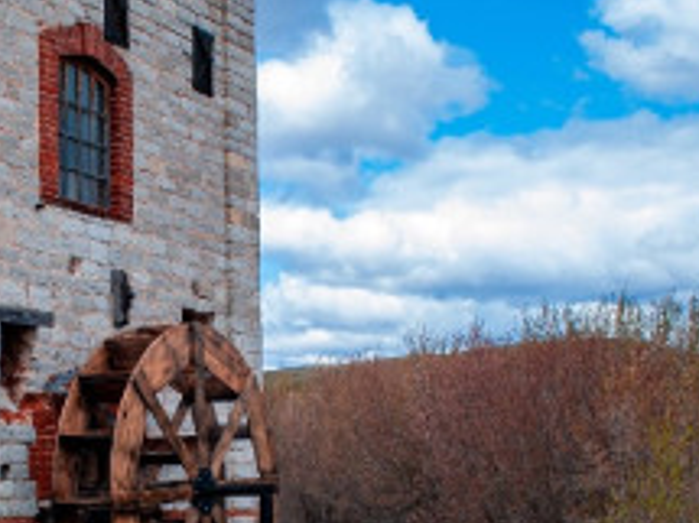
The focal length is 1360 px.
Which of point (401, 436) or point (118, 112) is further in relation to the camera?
point (401, 436)

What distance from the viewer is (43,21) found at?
11.0m

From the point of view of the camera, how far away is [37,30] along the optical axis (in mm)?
10940

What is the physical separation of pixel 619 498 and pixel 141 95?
8.60 meters

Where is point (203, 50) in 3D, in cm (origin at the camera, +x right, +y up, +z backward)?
(-143, 207, -1329)

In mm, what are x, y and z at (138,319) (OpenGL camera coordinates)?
(-1860, -515, -11885)

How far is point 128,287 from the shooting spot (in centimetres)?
1172

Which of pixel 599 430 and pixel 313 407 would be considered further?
pixel 313 407

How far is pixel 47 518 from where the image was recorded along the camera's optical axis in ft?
33.8

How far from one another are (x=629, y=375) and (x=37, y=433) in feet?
32.8

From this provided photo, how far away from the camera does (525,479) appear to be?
22091mm

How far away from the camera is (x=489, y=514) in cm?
2251

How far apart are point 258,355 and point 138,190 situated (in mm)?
2335

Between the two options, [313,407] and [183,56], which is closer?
[183,56]

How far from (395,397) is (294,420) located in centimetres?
409

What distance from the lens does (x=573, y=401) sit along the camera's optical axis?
21.9 m

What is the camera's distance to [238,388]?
12.1m

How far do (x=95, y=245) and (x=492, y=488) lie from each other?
1244cm

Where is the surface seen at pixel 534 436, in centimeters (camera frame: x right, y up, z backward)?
(290, -281, -2234)

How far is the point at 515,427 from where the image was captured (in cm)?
2244

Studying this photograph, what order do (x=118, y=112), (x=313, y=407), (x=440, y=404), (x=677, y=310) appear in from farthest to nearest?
(x=313, y=407)
(x=440, y=404)
(x=677, y=310)
(x=118, y=112)

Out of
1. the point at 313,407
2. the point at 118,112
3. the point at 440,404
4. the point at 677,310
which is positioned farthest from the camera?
the point at 313,407

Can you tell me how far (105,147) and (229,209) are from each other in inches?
71.8
